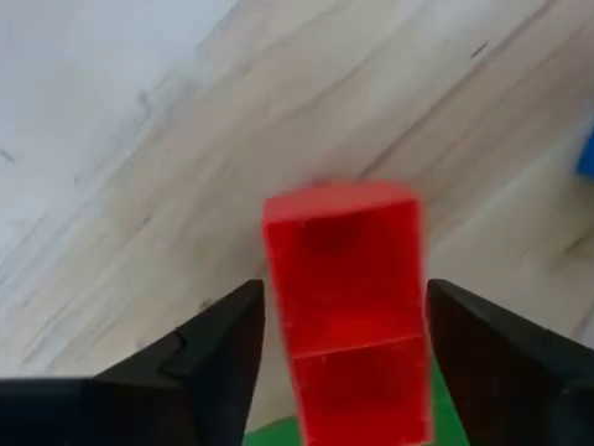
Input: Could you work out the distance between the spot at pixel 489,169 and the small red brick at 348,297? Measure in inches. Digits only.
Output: 2.4
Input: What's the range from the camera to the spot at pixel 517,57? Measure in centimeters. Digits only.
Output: 10.6
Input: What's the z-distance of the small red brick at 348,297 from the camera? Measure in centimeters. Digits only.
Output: 9.3
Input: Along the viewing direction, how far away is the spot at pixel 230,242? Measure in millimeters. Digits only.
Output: 117
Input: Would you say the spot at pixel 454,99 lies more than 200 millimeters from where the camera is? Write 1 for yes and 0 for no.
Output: 0
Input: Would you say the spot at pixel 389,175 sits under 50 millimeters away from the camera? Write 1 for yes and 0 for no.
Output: 0
